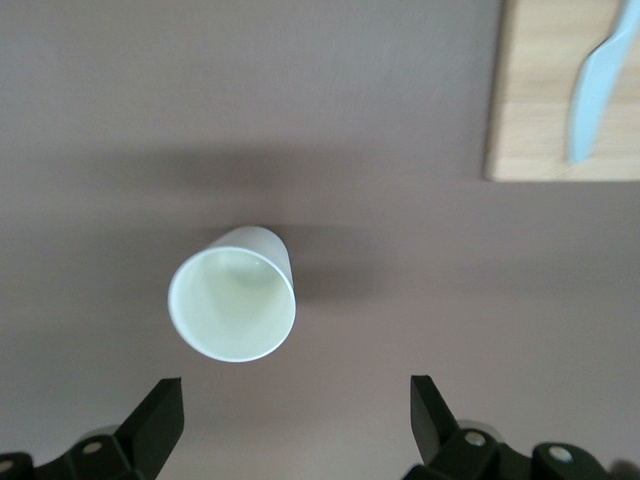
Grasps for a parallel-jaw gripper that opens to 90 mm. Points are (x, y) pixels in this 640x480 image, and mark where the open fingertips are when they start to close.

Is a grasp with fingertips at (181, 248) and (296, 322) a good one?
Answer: Yes

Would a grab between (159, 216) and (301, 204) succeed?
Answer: No

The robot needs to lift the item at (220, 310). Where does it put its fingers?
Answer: [[176, 259], [303, 311]]

